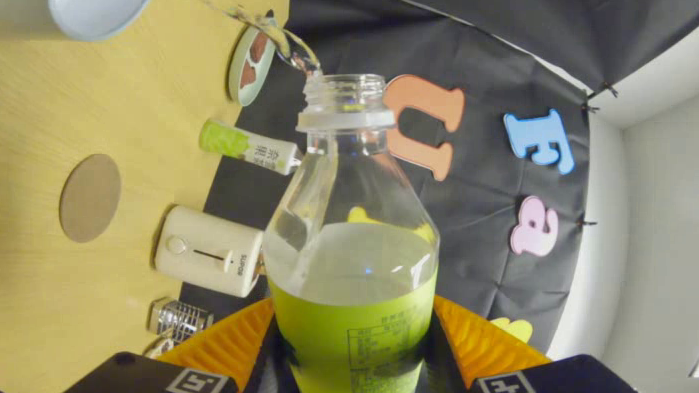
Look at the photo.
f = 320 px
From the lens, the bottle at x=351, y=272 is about 95 mm away.
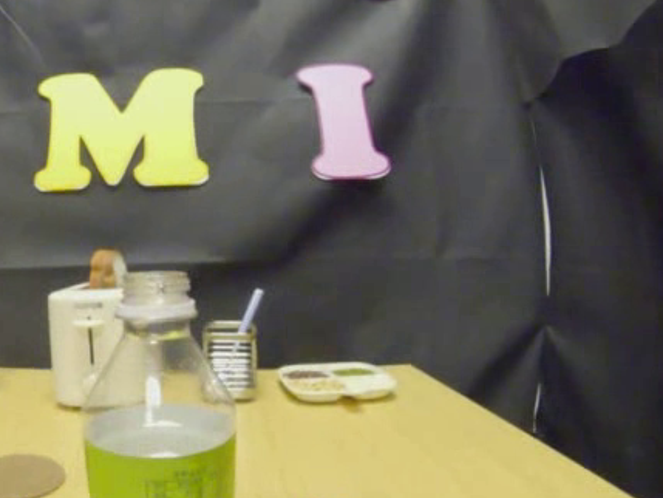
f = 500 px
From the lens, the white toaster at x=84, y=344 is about 540 mm away.
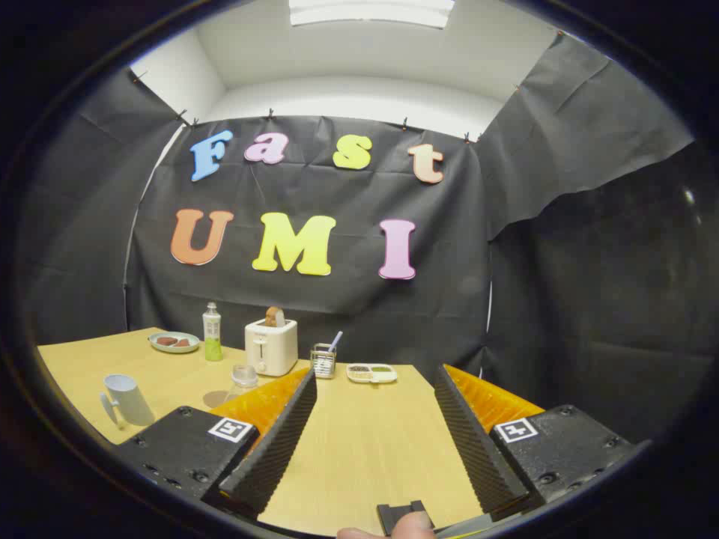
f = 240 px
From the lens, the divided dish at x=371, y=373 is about 690 mm away.
